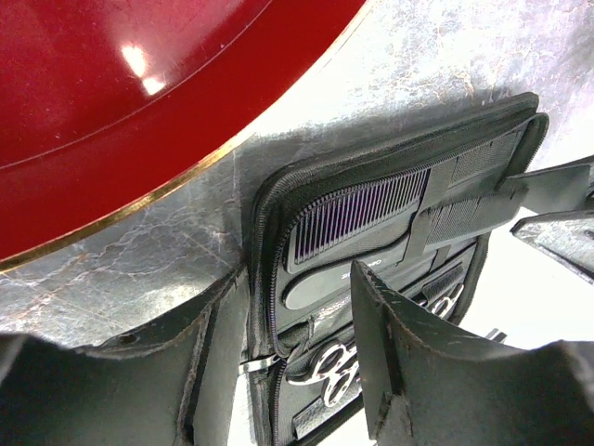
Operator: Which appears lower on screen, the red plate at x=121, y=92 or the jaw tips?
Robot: The jaw tips
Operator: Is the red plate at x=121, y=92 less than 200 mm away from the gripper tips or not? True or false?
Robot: True
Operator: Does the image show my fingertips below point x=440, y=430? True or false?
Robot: False
